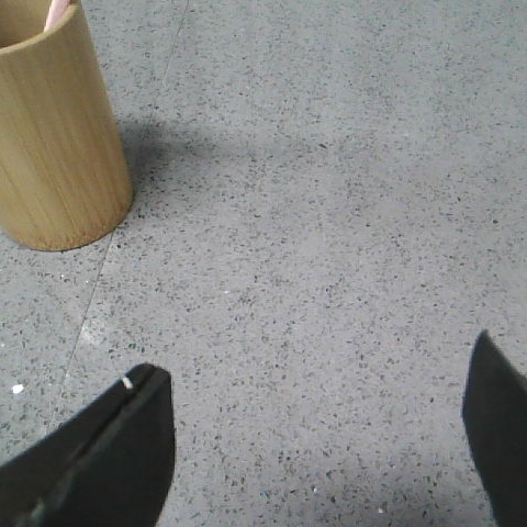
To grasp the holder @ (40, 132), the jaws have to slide left.
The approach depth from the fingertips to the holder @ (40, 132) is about 152 millimetres.
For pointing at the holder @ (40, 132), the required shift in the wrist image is up.
